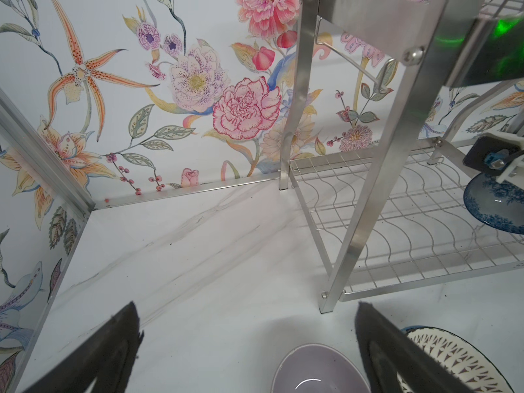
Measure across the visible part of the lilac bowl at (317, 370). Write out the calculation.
Actual size ≈ 9.4 cm
Edge pixels: (277, 367), (357, 367)
Size in pixels = 357 - 277 = 80 px
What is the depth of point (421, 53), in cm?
11.0
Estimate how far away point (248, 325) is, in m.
0.353
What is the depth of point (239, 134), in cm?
53.1
